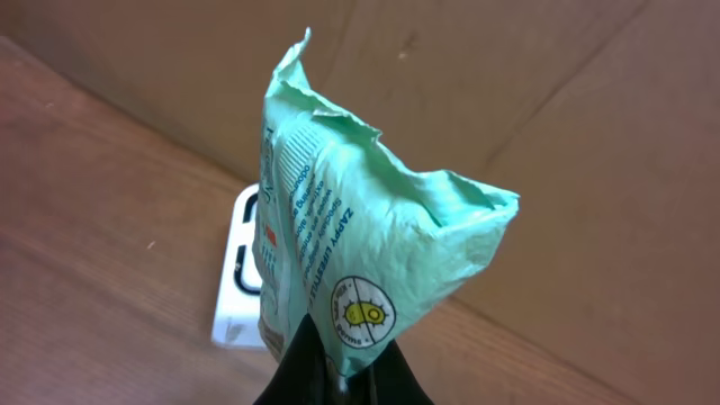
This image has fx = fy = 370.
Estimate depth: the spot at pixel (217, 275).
343mm
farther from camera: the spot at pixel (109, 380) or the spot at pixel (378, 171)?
The spot at pixel (109, 380)
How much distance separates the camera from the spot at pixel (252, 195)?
294mm
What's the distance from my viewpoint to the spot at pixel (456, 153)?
284mm
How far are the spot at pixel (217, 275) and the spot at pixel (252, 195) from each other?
101mm
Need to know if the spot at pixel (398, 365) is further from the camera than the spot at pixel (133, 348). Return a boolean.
False
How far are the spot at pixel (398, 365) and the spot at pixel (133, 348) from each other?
298mm
